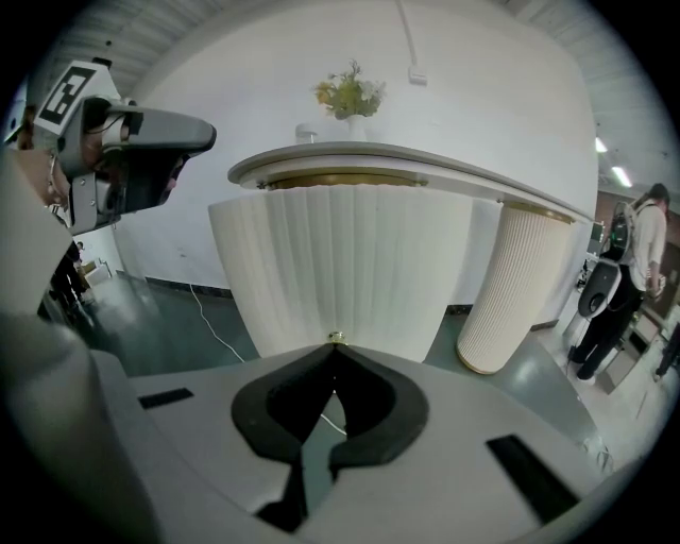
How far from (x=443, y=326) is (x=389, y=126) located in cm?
113.3

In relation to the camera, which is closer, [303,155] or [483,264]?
[303,155]

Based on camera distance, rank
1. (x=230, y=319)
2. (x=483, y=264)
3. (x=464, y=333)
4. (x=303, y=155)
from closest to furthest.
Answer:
(x=303, y=155) → (x=464, y=333) → (x=483, y=264) → (x=230, y=319)

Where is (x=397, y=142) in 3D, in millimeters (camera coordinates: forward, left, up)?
(620, -278, 590)

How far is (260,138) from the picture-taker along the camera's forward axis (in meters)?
0.675

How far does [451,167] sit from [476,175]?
65mm

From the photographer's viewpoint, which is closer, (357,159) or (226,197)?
(357,159)

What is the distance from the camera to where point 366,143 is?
0.164 m

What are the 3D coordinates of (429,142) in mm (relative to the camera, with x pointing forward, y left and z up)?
(593, -435, 600)

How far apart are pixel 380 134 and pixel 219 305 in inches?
60.06

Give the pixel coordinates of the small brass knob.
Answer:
[336,338]

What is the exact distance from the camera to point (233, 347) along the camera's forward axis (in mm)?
757

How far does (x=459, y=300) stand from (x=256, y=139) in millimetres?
1548

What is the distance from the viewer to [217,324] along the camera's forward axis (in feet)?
2.962

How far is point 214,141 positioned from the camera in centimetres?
10.9

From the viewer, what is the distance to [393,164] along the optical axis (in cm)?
18.9

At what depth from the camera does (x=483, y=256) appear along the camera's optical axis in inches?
30.07

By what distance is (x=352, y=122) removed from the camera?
40.9 centimetres
